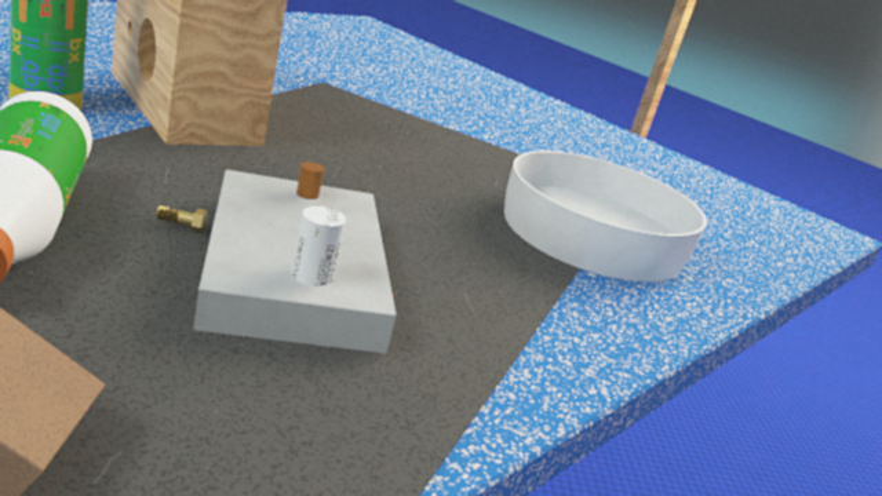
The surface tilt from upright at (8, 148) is 89 degrees.
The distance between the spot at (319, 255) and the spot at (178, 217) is 11.7 centimeters.
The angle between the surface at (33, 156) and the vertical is 64 degrees.
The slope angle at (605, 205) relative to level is 1 degree.
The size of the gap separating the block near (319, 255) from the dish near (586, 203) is 11.3 centimeters.
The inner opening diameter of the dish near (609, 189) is 14.4 centimeters.
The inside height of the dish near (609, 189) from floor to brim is 3.0 centimeters.
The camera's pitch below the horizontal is 24 degrees.
